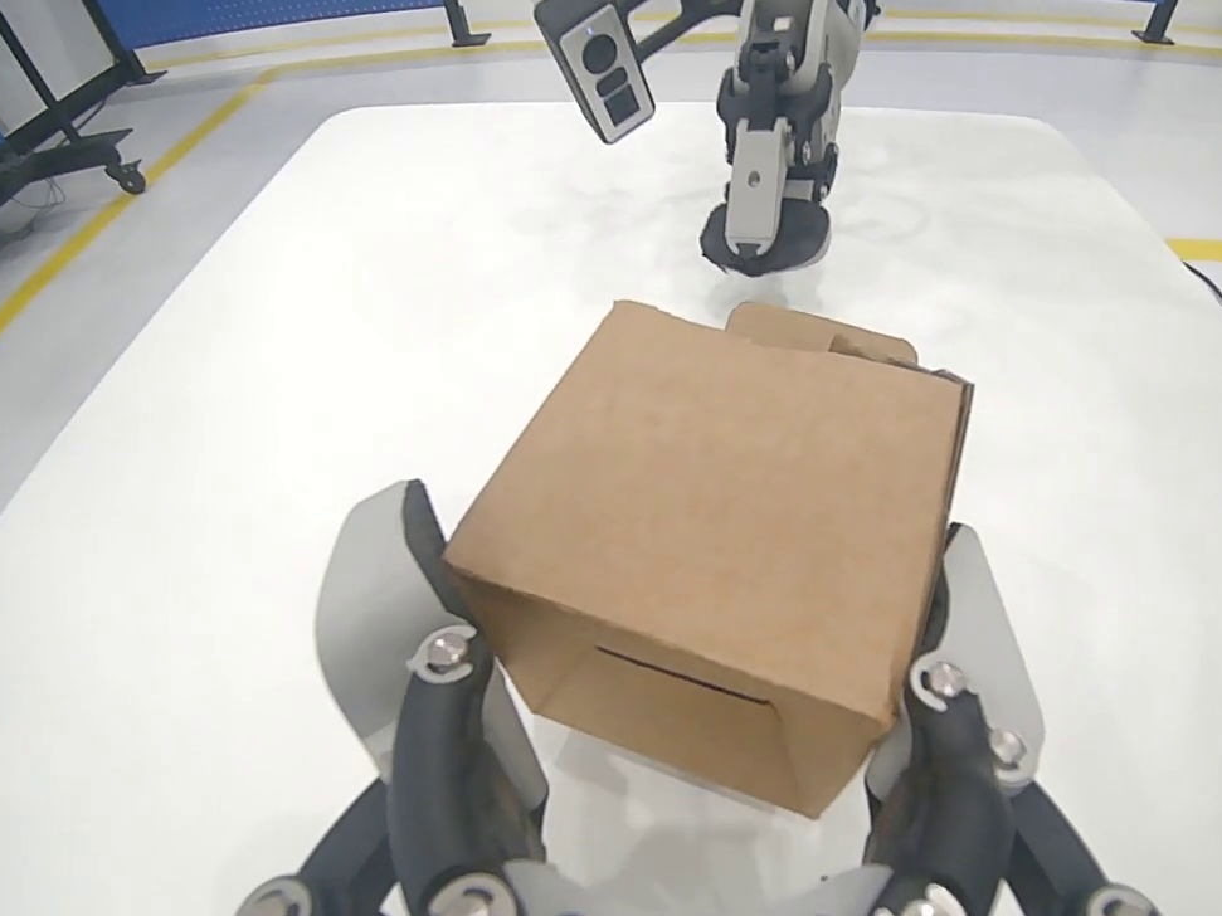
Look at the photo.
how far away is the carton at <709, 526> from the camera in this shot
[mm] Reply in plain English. The carton at <709, 526> appears at a camera distance of 103 millimetres.
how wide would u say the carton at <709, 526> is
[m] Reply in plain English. In reality, the carton at <709, 526> is 0.078 metres wide.
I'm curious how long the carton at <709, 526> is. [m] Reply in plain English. In real life, the carton at <709, 526> is about 0.110 metres long.
